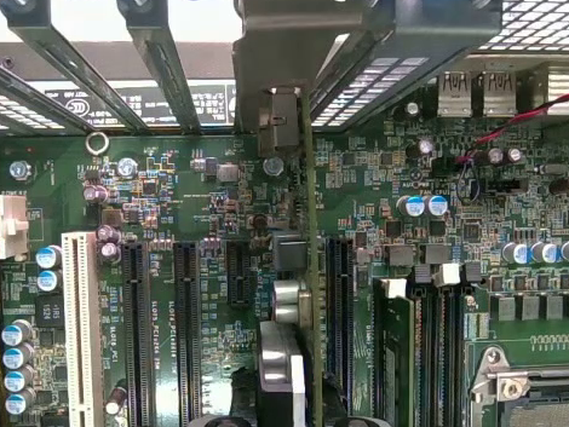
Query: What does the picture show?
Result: A gripper at an upright expansion card inside an open computer, above a green board with slots, capacitors and other components.
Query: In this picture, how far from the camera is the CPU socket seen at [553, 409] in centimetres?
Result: Approximately 20.6 cm
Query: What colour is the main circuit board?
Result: green
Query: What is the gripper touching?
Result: an upright circuit card
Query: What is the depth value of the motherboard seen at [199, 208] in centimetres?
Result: Approximately 19.1 cm
